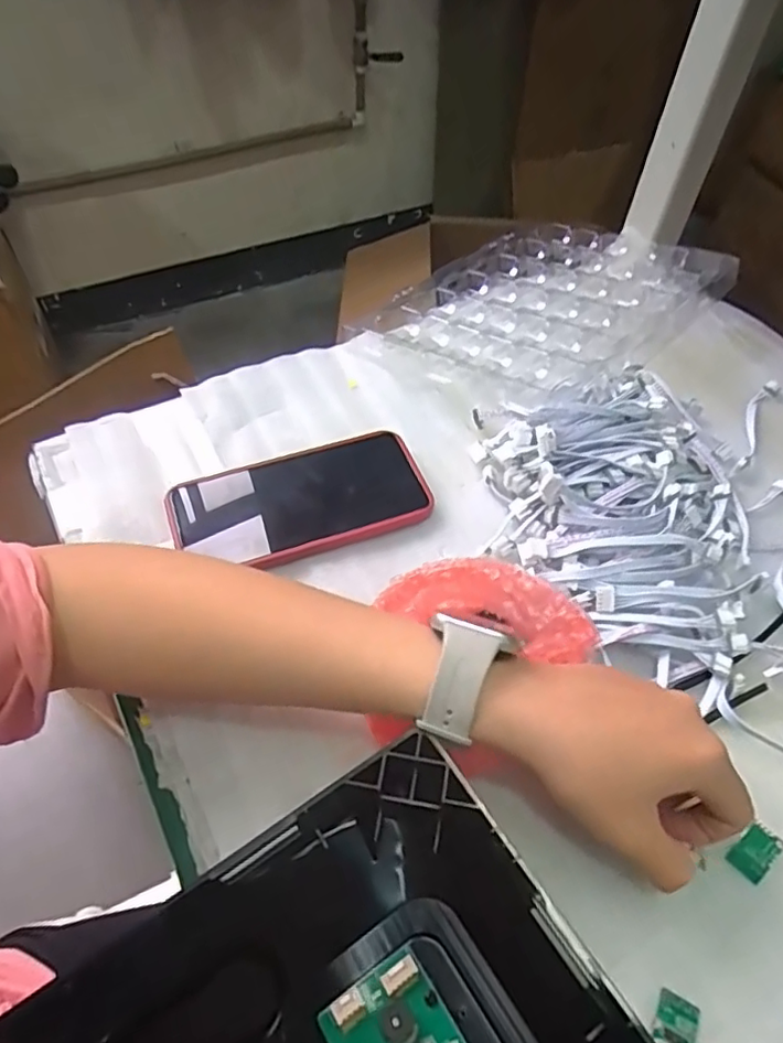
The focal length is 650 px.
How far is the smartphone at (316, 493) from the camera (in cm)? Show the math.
Opposite edges: (173, 545), (424, 477)
Actual size across the line of sight ≈ 17.2 cm
Size in the image = √((424 - 173)² + (545 - 477)²) = 260 px
Distance from the camera = focal length × actual size / size in the image = 650 × 17.2 / 260 = 43.0 cm
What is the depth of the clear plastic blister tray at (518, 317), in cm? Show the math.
Opposite edges: (351, 346), (737, 263)
Actual size across the line of sight ≈ 33.5 cm
Size in the image = √((737 - 351)² + (346 - 263)²) = 395 px
Distance from the camera = focal length × actual size / size in the image = 650 × 33.5 / 395 = 55.1 cm
